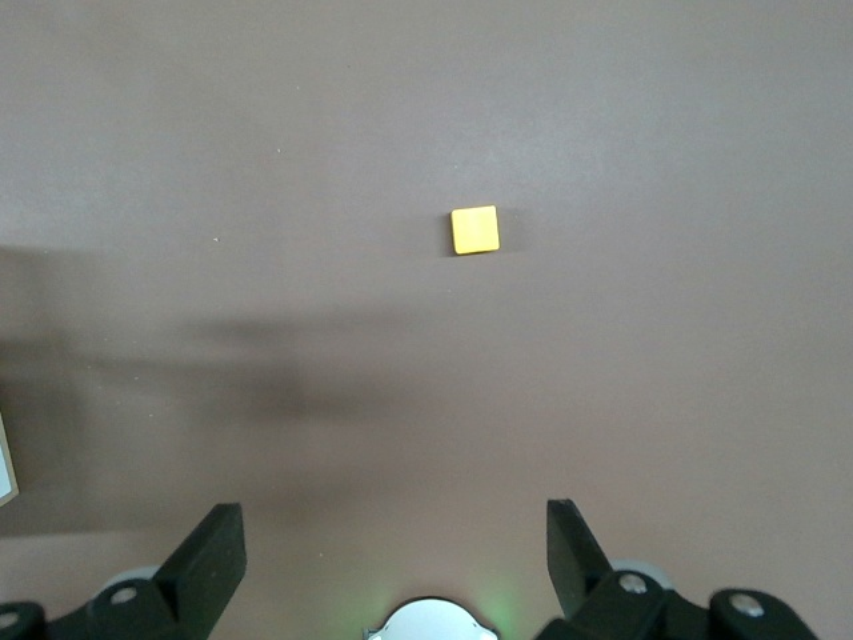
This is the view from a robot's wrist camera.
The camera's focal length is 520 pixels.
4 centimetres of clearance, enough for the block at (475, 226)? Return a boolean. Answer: False
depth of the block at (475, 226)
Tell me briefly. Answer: I'd estimate 59.8 centimetres.
